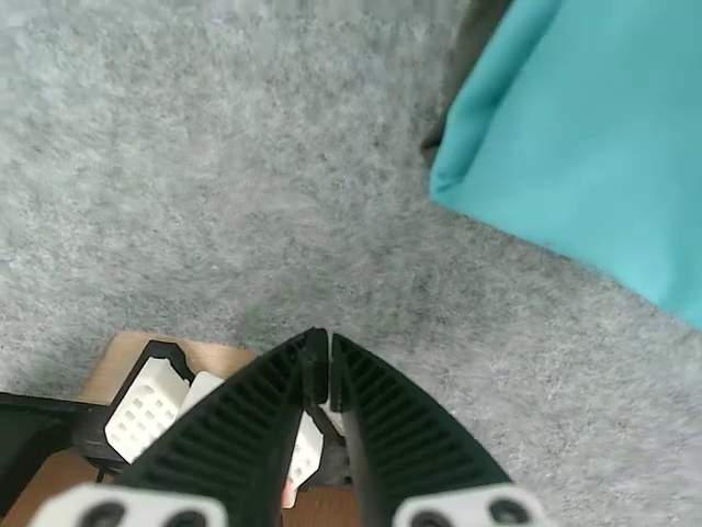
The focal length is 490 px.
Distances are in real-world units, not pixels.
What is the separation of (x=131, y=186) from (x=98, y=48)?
0.166 ft

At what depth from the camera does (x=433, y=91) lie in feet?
0.556

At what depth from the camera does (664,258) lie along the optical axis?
17.1cm

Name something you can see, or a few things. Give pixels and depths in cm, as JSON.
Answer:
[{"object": "teal shirt", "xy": [592, 144], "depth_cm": 14.4}, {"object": "dark shirt", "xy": [472, 56], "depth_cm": 15.9}]

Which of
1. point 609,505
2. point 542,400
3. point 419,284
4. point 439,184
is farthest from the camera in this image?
point 609,505

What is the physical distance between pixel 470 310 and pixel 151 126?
0.146 m

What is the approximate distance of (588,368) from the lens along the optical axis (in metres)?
0.224

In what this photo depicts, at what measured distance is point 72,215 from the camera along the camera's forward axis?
20.7cm

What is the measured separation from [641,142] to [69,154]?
0.202m

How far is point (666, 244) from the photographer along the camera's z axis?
168mm

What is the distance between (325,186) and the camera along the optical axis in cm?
19.0

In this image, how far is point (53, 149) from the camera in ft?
0.633

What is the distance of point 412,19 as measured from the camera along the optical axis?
0.159 meters

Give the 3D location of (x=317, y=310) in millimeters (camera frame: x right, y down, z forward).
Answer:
(-20, 20, 220)

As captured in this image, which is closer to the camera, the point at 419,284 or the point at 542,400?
the point at 419,284

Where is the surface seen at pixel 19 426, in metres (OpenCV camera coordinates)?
(-0.182, 0.086, 0.263)

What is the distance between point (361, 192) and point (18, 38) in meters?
0.133

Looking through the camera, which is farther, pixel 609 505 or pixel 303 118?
pixel 609 505
